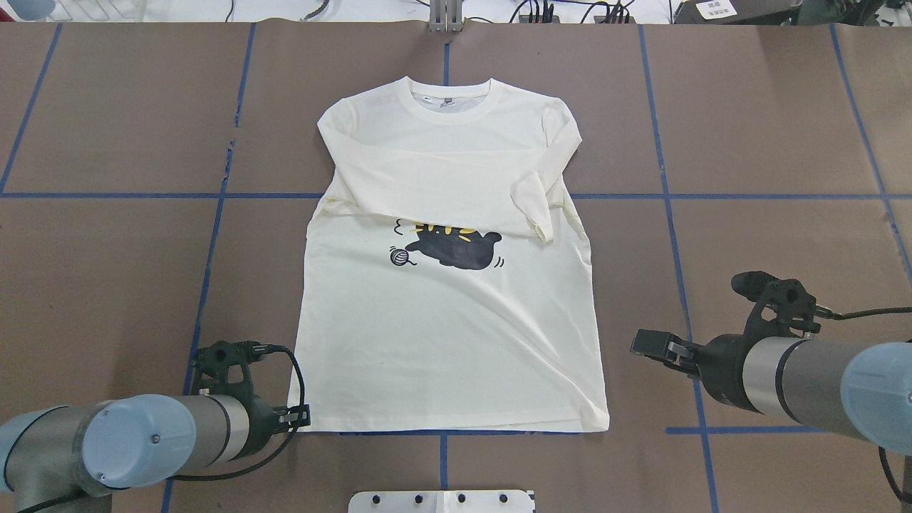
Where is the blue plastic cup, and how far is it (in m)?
(27, 10), 1.079 m
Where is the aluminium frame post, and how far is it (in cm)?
(445, 16), 99.1 cm
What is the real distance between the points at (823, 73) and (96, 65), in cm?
145.5
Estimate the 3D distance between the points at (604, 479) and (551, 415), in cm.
11.7
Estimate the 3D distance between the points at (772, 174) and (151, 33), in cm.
125.8
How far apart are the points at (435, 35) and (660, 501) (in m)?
0.928
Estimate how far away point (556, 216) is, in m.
0.877
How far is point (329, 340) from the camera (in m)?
0.800
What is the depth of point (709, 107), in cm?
97.5
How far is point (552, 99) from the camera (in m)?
0.964
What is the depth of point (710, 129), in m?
0.952
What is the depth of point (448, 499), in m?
0.706
